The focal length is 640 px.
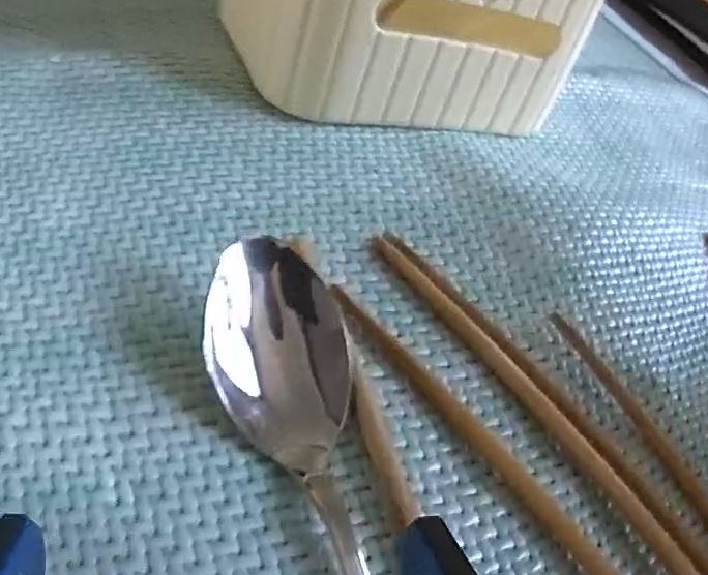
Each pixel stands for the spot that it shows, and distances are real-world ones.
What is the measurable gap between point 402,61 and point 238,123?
0.07 meters

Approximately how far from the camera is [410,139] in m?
0.29

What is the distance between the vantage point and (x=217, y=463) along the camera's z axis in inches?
6.19

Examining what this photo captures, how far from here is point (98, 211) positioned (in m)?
0.20

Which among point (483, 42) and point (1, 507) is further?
point (483, 42)

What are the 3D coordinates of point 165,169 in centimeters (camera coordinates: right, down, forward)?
(-6.8, -4.5, 22.7)

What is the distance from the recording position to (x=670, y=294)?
0.28 metres

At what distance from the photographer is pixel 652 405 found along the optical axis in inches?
8.53

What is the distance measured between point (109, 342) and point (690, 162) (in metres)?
0.40

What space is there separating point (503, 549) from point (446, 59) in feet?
0.65

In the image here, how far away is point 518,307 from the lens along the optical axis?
23.4 centimetres

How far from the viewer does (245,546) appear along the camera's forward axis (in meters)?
0.14

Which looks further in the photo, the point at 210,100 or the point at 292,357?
the point at 210,100

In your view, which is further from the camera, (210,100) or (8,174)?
(210,100)

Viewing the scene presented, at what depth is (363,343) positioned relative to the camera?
7.84 inches

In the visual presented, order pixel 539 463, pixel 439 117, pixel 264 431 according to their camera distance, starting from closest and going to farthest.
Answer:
1. pixel 264 431
2. pixel 539 463
3. pixel 439 117

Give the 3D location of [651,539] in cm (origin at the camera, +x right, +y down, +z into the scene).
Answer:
(9.8, 7.4, 17.6)

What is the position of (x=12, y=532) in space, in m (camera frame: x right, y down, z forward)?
(-0.058, 0.042, 0.094)

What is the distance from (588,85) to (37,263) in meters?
0.37

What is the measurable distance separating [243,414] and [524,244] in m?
0.15

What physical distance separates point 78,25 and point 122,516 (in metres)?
0.26

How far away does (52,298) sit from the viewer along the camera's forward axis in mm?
176

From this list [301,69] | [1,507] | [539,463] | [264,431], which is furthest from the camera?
[301,69]
